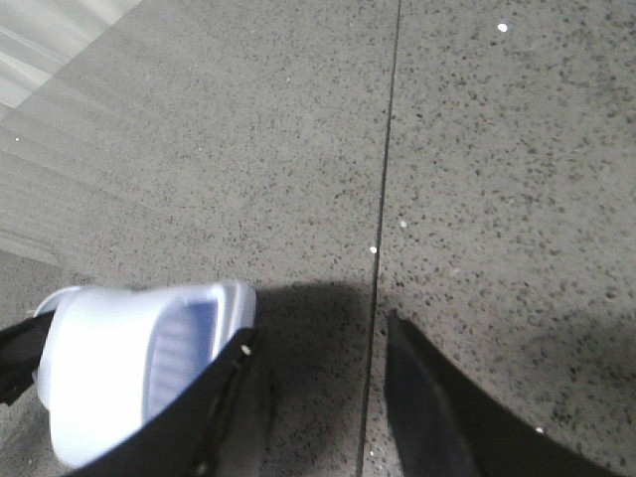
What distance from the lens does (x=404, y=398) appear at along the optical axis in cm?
9.5

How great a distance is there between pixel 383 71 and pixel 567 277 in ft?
0.564

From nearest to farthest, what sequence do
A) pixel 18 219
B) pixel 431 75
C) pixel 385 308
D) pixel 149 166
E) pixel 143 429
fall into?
pixel 143 429
pixel 385 308
pixel 431 75
pixel 149 166
pixel 18 219

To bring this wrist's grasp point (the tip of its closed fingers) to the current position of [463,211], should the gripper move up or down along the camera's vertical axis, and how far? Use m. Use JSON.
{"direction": "up", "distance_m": 0.039}

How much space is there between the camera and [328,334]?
0.258 m

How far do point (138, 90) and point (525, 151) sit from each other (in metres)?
0.477

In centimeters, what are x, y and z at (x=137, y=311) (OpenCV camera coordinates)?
(-7.9, 3.8, 22.0)

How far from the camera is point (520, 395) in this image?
0.186 meters

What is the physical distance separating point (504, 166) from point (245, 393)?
0.581ft

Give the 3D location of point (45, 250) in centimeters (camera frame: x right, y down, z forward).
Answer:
(-31.9, 2.8, 58.4)

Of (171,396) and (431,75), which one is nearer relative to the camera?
(171,396)

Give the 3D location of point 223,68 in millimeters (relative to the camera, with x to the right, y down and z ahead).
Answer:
(-84, -146, 451)

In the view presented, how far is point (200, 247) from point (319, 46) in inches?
6.82

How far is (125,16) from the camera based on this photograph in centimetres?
71.4

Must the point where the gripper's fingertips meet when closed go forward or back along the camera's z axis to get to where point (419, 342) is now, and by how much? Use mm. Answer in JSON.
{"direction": "back", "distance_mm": 17}

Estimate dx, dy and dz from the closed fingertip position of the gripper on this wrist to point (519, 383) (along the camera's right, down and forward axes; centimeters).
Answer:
(7.5, 2.8, 7.1)

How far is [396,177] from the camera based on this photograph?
26.6 centimetres

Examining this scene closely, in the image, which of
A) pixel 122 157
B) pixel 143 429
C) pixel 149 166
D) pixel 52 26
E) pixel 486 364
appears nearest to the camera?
pixel 143 429

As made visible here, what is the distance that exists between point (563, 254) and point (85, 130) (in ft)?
2.034

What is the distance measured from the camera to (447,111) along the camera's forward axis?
0.259m

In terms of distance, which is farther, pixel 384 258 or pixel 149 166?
pixel 149 166

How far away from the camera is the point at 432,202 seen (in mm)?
244

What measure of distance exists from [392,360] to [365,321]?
0.466 ft

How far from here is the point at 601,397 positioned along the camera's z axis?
169 mm

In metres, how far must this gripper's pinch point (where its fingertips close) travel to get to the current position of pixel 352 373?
0.130

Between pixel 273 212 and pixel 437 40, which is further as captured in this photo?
pixel 273 212

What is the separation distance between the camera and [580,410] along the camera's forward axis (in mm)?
172
